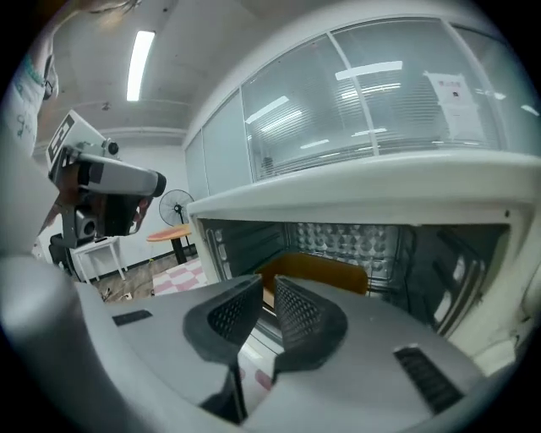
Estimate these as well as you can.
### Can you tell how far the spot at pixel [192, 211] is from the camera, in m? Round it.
0.20

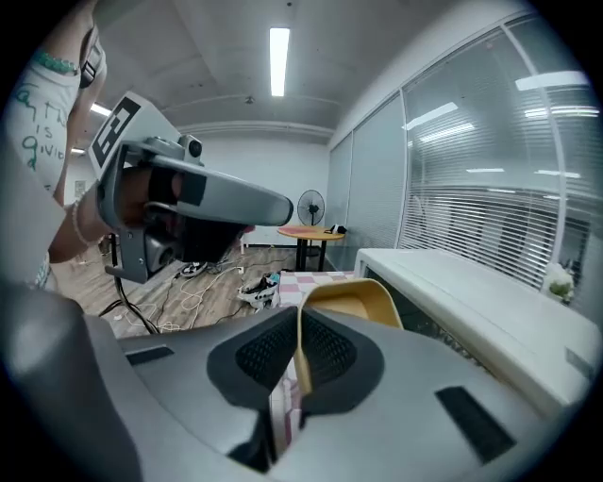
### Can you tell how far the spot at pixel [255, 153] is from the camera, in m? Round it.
2.84

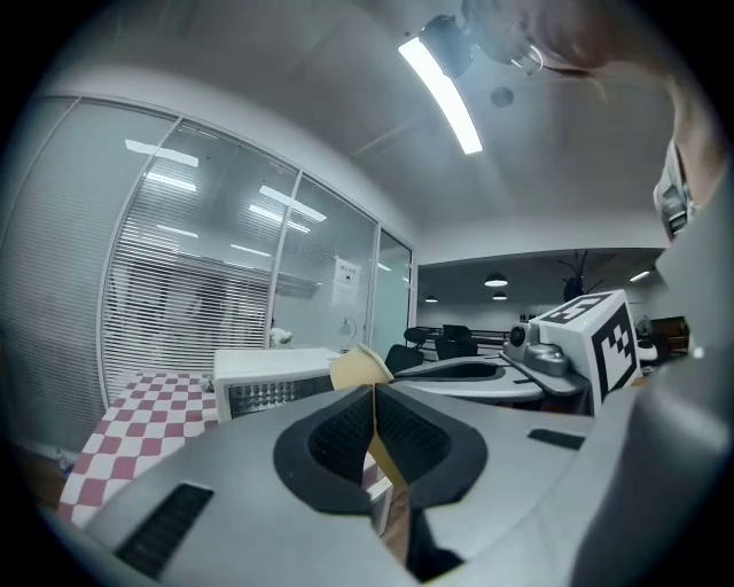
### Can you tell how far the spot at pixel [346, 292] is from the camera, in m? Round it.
1.65

